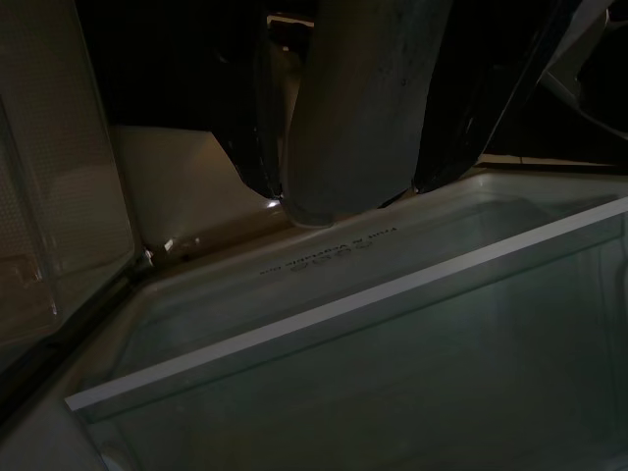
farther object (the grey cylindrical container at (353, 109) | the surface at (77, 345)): the surface at (77, 345)
